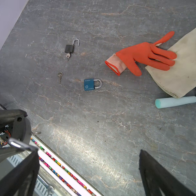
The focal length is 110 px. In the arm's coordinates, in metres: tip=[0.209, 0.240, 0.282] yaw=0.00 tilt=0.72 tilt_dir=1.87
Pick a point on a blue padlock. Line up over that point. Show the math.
Blue padlock: pixel (89, 84)
Spot straight below the gripper: (109, 129)
Gap right in the picture: about -0.059 m
Gap up in the picture: about 0.142 m
Picture right, in the arm's axes = (cos(yaw), sin(yaw)) = (cos(0.00), sin(0.00)) = (1.000, 0.000)
Picture up, in the arm's axes = (-sin(yaw), cos(yaw)) = (0.000, 1.000)
Move = gap right * picture right + gap up * picture up = -0.059 * (1.000, 0.000) + 0.142 * (0.000, 1.000) = (-0.059, 0.142) m
New position = tip + move = (0.209, 0.240) + (-0.059, 0.142) = (0.150, 0.382) m
Length of the move = sqrt((-0.059)^2 + 0.142^2) = 0.154 m
Already lined up (within 0.02 m)? 0.154 >= 0.02, so no
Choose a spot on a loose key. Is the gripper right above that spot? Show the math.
Loose key: pixel (60, 74)
Spot straight below the gripper: (109, 129)
Gap right in the picture: about -0.180 m
Gap up in the picture: about 0.193 m
Picture right, in the arm's axes = (cos(yaw), sin(yaw)) = (cos(0.00), sin(0.00)) = (1.000, 0.000)
Picture up, in the arm's axes = (-sin(yaw), cos(yaw)) = (0.000, 1.000)
Move = gap right * picture right + gap up * picture up = -0.180 * (1.000, 0.000) + 0.193 * (0.000, 1.000) = (-0.180, 0.193) m
New position = tip + move = (0.209, 0.240) + (-0.180, 0.193) = (0.029, 0.433) m
Length of the move = sqrt((-0.180)^2 + 0.193^2) = 0.264 m
Lined up (within 0.02 m)? 0.264 >= 0.02, so no
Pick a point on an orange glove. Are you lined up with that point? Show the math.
Orange glove: pixel (142, 54)
Spot straight below the gripper: (109, 129)
Gap right in the picture: about 0.112 m
Gap up in the picture: about 0.211 m
Picture right, in the arm's axes = (cos(yaw), sin(yaw)) = (cos(0.00), sin(0.00)) = (1.000, 0.000)
Picture up, in the arm's axes = (-sin(yaw), cos(yaw)) = (0.000, 1.000)
Move = gap right * picture right + gap up * picture up = 0.112 * (1.000, 0.000) + 0.211 * (0.000, 1.000) = (0.112, 0.211) m
New position = tip + move = (0.209, 0.240) + (0.112, 0.211) = (0.321, 0.451) m
Length of the move = sqrt(0.112^2 + 0.211^2) = 0.239 m
Lined up (within 0.02 m)? 0.239 >= 0.02, so no
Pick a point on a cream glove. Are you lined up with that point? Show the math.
Cream glove: pixel (191, 57)
Spot straight below the gripper: (109, 129)
Gap right in the picture: about 0.244 m
Gap up in the picture: about 0.190 m
Picture right, in the arm's axes = (cos(yaw), sin(yaw)) = (cos(0.00), sin(0.00)) = (1.000, 0.000)
Picture up, in the arm's axes = (-sin(yaw), cos(yaw)) = (0.000, 1.000)
Move = gap right * picture right + gap up * picture up = 0.244 * (1.000, 0.000) + 0.190 * (0.000, 1.000) = (0.244, 0.190) m
New position = tip + move = (0.209, 0.240) + (0.244, 0.190) = (0.453, 0.430) m
Length of the move = sqrt(0.244^2 + 0.190^2) = 0.309 m
Lined up (within 0.02 m)? 0.309 >= 0.02, so no
